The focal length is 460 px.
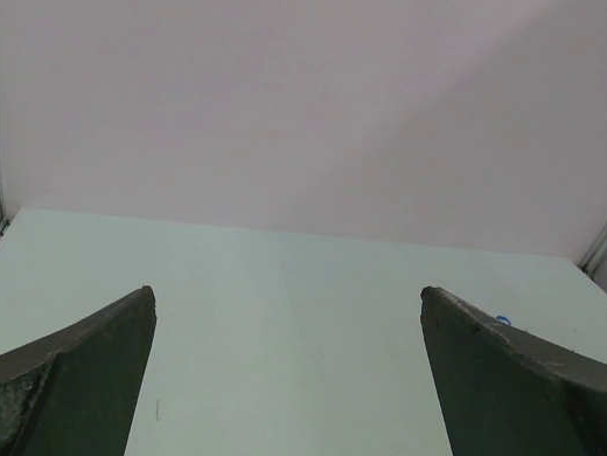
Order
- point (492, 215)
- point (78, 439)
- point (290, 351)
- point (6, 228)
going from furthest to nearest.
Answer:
point (492, 215)
point (6, 228)
point (290, 351)
point (78, 439)

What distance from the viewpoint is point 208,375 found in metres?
0.527

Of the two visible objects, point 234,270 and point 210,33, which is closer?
point 210,33

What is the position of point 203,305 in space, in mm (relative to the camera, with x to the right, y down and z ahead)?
(-139, 108, 626)

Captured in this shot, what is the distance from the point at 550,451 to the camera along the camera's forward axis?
0.250 ft

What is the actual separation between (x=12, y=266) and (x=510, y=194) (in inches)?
33.97

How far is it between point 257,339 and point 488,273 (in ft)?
1.686

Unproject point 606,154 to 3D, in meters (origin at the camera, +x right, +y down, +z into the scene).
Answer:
(0.585, -0.141, 0.896)

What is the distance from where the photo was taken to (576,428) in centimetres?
7.0

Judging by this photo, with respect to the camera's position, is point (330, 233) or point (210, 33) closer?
point (210, 33)

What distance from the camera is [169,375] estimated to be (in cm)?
51.3

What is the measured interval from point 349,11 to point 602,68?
46.2 centimetres

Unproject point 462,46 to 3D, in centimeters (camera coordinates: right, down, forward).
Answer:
(24.9, -28.4, 72.9)

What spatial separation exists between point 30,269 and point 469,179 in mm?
745

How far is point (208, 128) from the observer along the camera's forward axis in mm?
725

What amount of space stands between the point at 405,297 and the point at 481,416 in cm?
67.1

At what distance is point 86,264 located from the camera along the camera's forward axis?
0.635 m

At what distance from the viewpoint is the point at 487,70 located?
2.485 feet

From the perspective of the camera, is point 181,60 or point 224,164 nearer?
point 181,60

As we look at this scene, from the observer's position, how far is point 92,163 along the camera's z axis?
0.721 meters

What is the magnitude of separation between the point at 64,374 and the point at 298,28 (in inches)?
26.15

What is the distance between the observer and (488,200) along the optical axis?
902mm

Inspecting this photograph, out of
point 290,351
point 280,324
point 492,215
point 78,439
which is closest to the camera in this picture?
point 78,439
